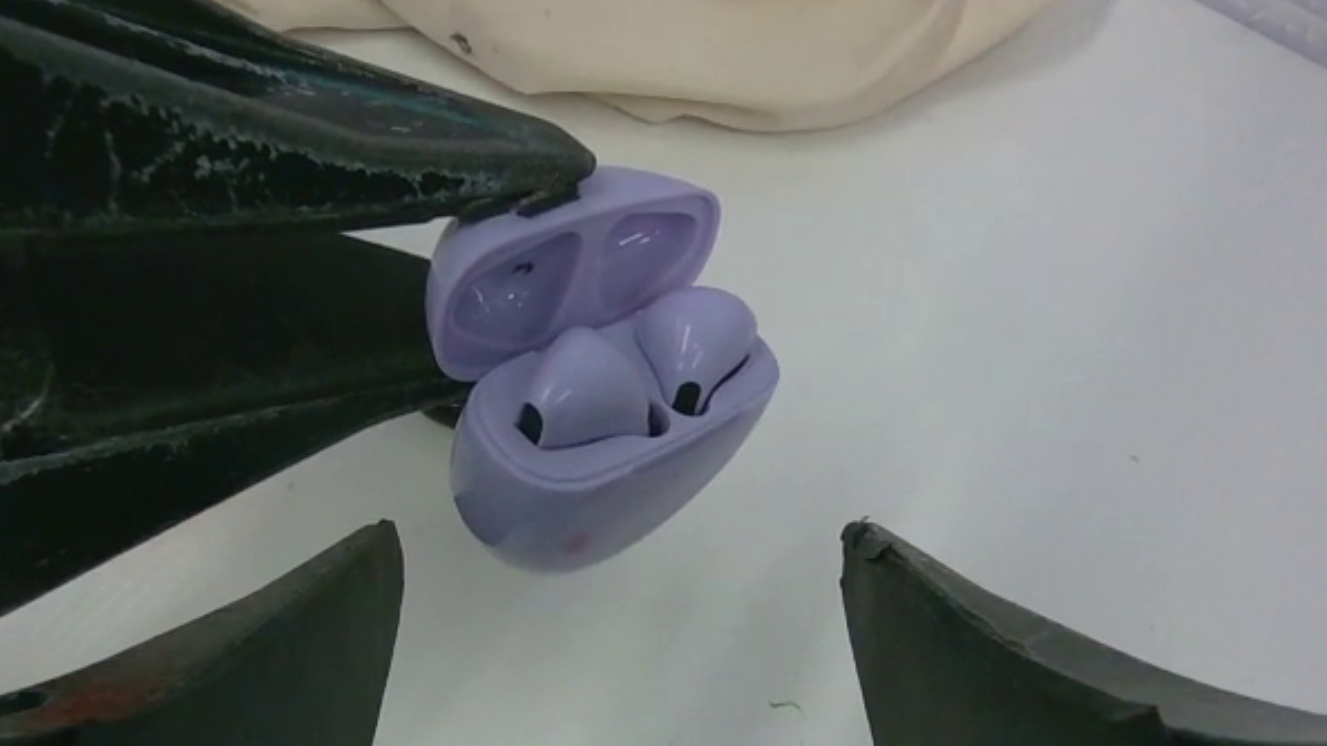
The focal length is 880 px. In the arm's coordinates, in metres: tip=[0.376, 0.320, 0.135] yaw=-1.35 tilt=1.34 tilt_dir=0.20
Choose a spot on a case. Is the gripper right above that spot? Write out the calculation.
Case: at (586, 496)
Going straight down, the gripper lands at: (621, 539)
Gap right in the image ≈ -0.008 m
Gap up in the image ≈ -0.014 m (as if seen from straight overhead; perspective puts the point's pixel above the landing spot)
Image right, in the arm's axes = (cos(yaw), sin(yaw)) = (cos(-1.35), sin(-1.35)) = (0.219, -0.976)
Image up, in the arm's axes = (-sin(yaw), cos(yaw)) = (0.976, 0.219)
Move = gap right · image right + gap up · image up = -0.008 · (0.219, -0.976) + (-0.014) · (0.976, 0.219) = (-0.015, 0.005) m
New position = tip + move = (0.376, 0.320) + (-0.015, 0.005) = (0.361, 0.325) m
Distance to move = √((-0.015)² + 0.005²) = 0.016 m
Lined up (within 0.02 m)? 0.016 < 0.02, so yes
